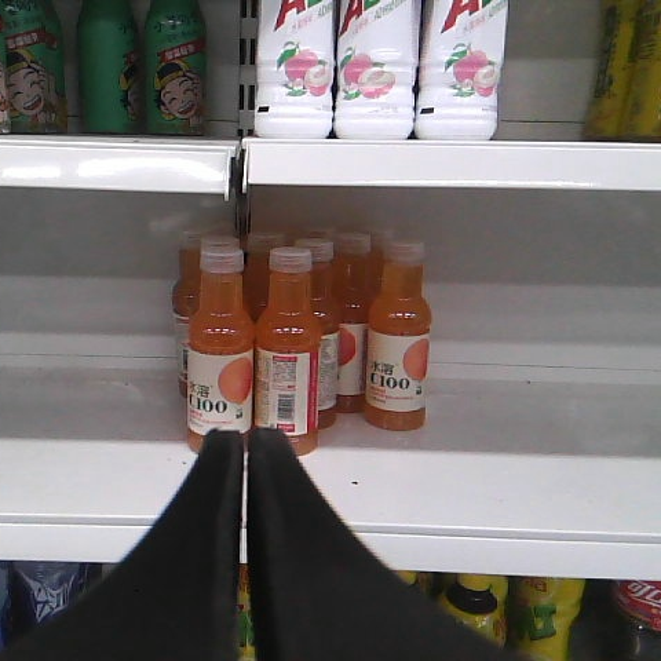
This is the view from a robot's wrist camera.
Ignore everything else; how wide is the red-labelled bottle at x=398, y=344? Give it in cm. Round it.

In reality, the red-labelled bottle at x=398, y=344 is 6 centimeters wide.

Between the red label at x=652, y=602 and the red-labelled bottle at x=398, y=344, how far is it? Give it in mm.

Straight-line distance, the red-labelled bottle at x=398, y=344 to the red label at x=652, y=602: 372 millimeters.

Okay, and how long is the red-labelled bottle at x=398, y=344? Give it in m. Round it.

In the real world, the longest dimension of the red-labelled bottle at x=398, y=344 is about 0.19 meters.

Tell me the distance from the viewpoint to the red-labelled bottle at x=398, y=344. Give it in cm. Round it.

In this image, the depth of the red-labelled bottle at x=398, y=344 is roughly 69 centimeters.

